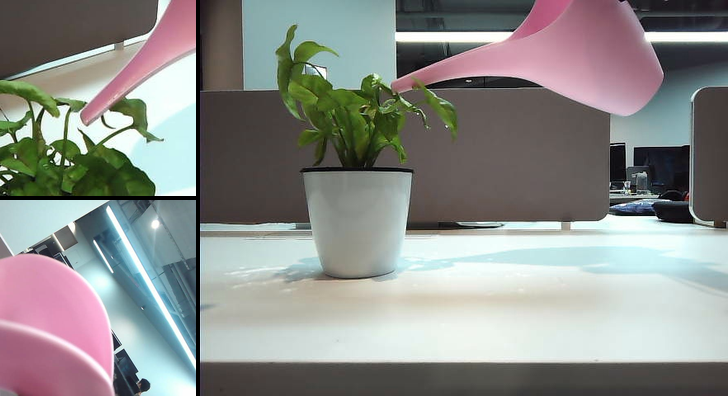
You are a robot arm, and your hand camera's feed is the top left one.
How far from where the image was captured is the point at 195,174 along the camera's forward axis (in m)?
0.573

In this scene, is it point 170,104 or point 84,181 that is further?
point 170,104

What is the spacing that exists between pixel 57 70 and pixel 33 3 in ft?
0.526

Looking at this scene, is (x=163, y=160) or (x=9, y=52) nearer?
(x=163, y=160)

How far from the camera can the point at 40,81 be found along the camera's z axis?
2.637 ft

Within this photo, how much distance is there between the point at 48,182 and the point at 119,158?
0.198 feet

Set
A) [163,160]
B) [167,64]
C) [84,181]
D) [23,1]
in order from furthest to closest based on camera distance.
[23,1] > [163,160] > [167,64] > [84,181]

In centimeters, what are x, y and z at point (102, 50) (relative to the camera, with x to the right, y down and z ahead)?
(1.0, -11.3, 90.7)

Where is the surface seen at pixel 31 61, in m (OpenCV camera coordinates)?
(-0.136, -0.074, 0.797)

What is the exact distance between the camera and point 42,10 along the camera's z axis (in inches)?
29.43

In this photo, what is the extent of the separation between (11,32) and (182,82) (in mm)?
356

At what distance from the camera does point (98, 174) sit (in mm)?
298

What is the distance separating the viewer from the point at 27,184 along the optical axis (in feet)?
0.933

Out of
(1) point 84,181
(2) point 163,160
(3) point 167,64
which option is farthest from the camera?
(2) point 163,160

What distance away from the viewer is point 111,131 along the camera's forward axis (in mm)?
665

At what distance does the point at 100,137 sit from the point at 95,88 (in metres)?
0.154

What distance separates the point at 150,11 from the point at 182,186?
1.542ft

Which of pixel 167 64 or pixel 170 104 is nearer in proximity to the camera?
pixel 167 64

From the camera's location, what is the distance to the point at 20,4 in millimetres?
720

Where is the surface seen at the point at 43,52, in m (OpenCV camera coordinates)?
(-0.112, -0.093, 0.798)

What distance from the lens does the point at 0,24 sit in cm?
72.1

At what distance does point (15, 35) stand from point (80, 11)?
0.141 meters

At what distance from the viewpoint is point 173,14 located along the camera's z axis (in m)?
0.365
